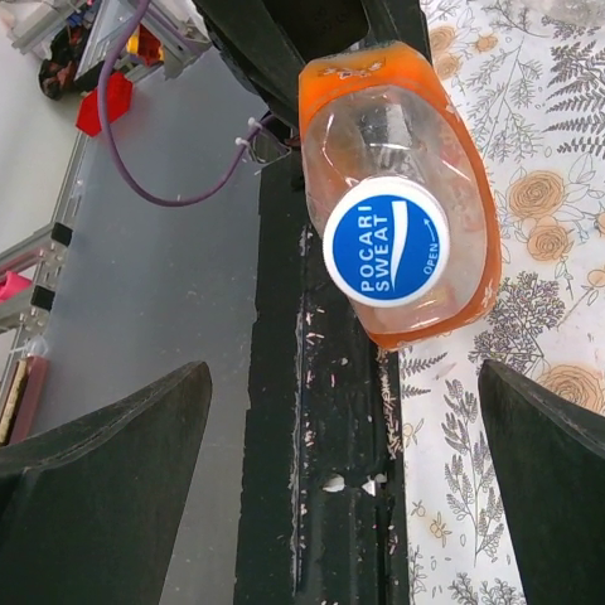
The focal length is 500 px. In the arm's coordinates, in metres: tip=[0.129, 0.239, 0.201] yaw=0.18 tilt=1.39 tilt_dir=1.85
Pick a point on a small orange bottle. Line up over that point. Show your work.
Small orange bottle: at (401, 204)
Where the gripper would land: (507, 469)
Offset right in the image ~ 0.039 m (measured in the arm's xy plane; from this camera angle, the point appears left of the landing spot)
Offset up in the image ~ 0.018 m
Image right, in the arm's axes = (cos(yaw), sin(yaw)) = (cos(0.18), sin(0.18)) = (0.984, 0.179)
Image up, in the arm's axes = (-sin(yaw), cos(yaw)) = (-0.179, 0.984)
Move = offset right * image right + offset up * image up = 0.039 * (0.984, 0.179) + 0.018 * (-0.179, 0.984) = (0.035, 0.025) m
Target = tip + move = (0.129, 0.239) + (0.035, 0.025) = (0.164, 0.264) m
Length of the move = sqrt(0.035**2 + 0.025**2) = 0.043 m
Lined up before moving (within 0.02 m)? 0.043 >= 0.02, so no
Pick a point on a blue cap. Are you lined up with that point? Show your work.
Blue cap: at (387, 233)
Where the gripper would land: (507, 469)
Offset right in the image ~ 0.034 m (measured in the arm's xy plane; from this camera angle, the point appears left of the landing spot)
Offset up in the image ~ 0.013 m
Image right, in the arm's axes = (cos(yaw), sin(yaw)) = (cos(0.18), sin(0.18)) = (0.984, 0.179)
Image up, in the arm's axes = (-sin(yaw), cos(yaw)) = (-0.179, 0.984)
Move = offset right * image right + offset up * image up = 0.034 * (0.984, 0.179) + 0.013 * (-0.179, 0.984) = (0.031, 0.019) m
Target = tip + move = (0.129, 0.239) + (0.031, 0.019) = (0.160, 0.258) m
Length of the move = sqrt(0.031**2 + 0.019**2) = 0.036 m
Lined up (within 0.02 m)? 0.036 >= 0.02, so no
